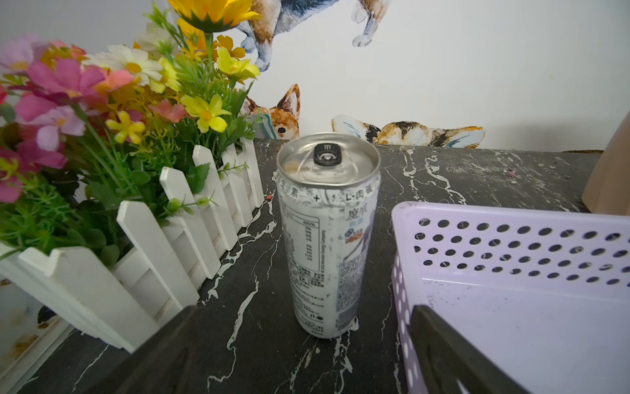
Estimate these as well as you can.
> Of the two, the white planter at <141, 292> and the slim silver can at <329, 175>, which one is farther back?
The white planter
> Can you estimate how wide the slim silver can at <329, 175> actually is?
Around 1.9 inches
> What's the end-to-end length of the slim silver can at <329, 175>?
Around 5.8 inches
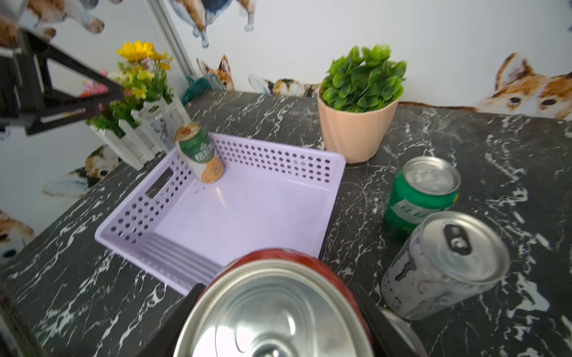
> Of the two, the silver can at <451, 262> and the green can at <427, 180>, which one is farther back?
The green can
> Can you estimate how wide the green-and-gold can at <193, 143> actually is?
Around 2.4 inches
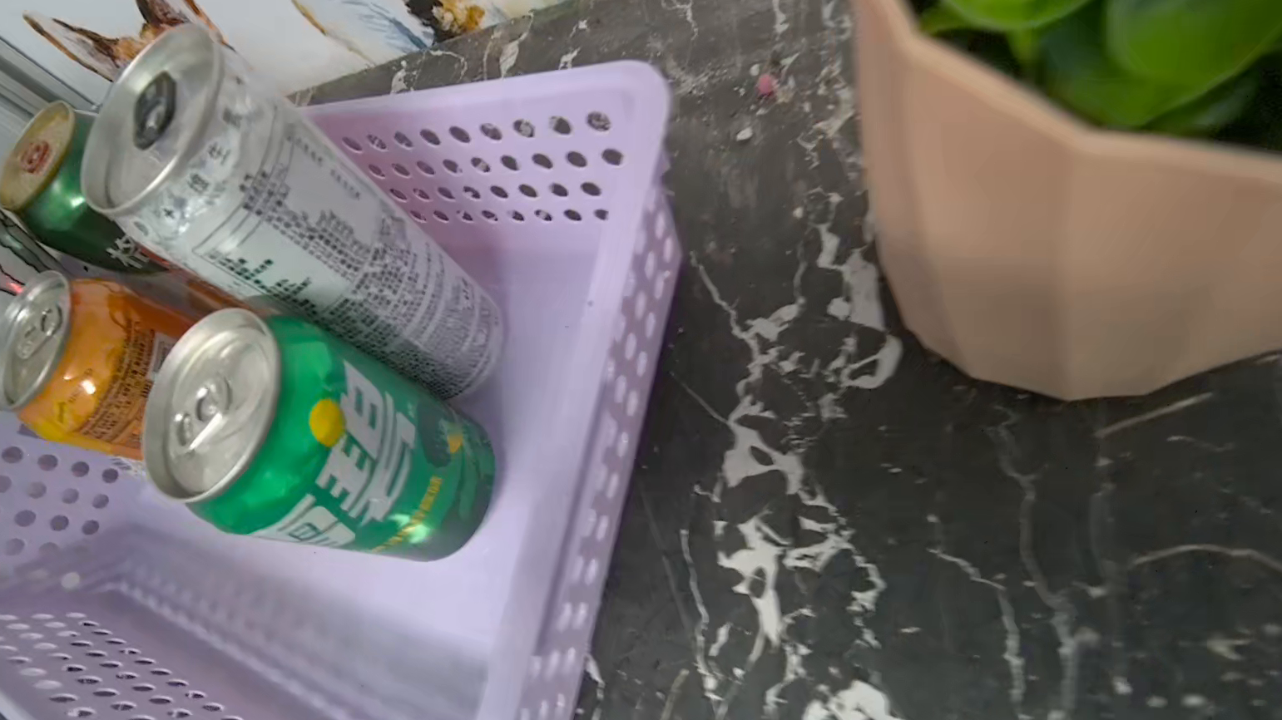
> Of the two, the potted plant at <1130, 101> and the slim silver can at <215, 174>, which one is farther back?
The slim silver can
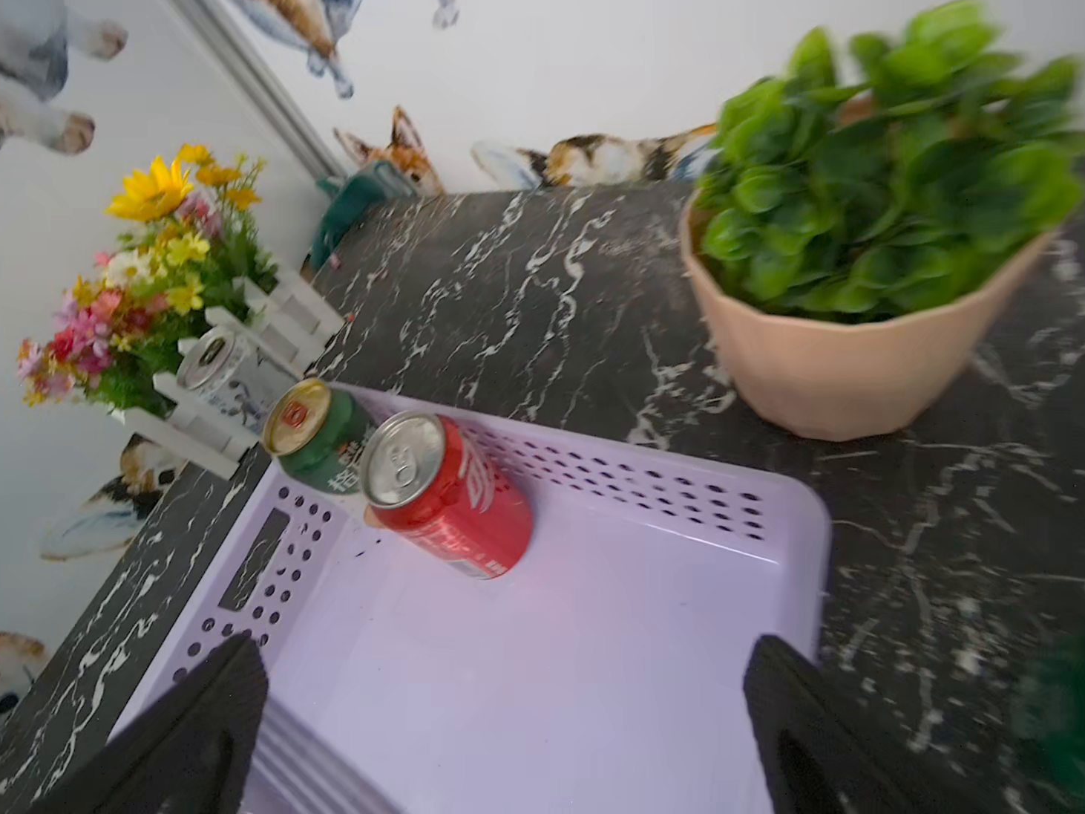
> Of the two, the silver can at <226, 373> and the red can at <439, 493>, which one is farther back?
The silver can
